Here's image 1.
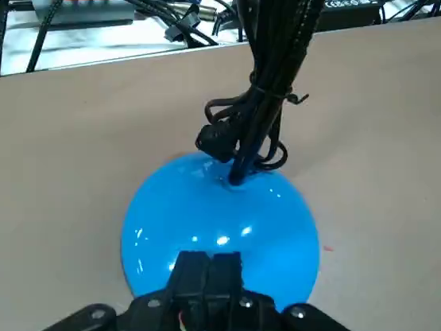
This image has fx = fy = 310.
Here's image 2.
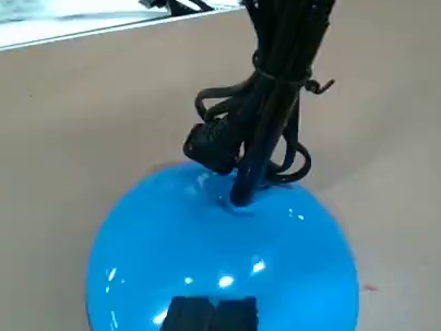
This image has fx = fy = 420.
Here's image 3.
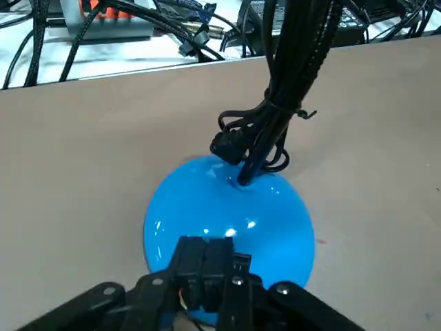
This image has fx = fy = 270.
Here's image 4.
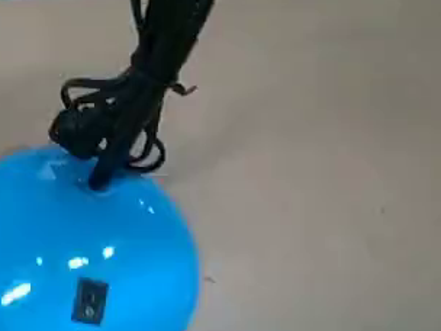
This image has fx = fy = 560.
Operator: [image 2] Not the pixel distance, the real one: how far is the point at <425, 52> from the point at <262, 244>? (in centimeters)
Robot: 23.9 centimeters
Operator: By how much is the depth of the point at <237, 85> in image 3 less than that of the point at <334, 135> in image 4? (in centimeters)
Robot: 15.0 centimeters
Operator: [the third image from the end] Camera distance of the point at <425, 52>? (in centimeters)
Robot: 35.0 centimeters
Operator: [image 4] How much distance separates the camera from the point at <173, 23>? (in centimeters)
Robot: 21.9 centimeters
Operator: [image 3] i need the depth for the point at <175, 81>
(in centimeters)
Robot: 29.5 centimeters
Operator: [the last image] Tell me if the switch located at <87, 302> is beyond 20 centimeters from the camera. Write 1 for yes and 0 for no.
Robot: 1
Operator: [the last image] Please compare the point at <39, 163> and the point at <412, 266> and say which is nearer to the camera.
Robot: the point at <39, 163>
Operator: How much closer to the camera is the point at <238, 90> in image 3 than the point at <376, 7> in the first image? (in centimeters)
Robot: 9.6 centimeters
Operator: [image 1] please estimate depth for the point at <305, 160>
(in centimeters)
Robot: 27.3 centimeters
